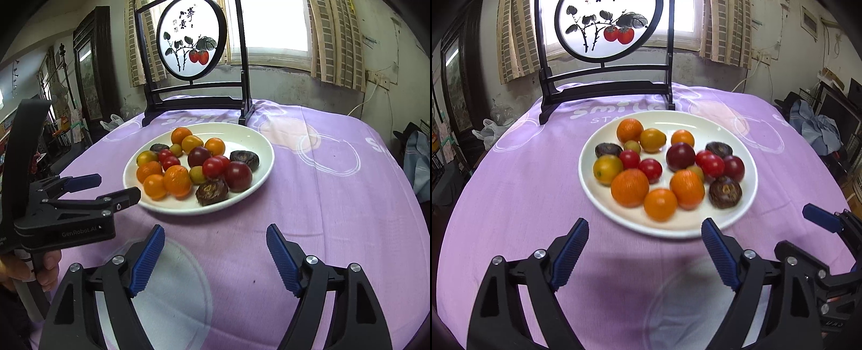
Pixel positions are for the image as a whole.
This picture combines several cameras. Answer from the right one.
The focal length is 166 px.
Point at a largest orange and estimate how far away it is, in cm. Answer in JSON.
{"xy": [630, 187], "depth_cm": 17.4}
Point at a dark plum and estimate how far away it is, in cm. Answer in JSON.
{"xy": [680, 157], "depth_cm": 21.1}
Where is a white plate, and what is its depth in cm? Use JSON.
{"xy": [749, 166], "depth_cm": 20.7}
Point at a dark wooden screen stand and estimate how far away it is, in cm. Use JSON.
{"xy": [607, 89], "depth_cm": 39.1}
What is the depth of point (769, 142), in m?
0.297
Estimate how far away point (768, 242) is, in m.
0.158
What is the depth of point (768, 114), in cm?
39.5
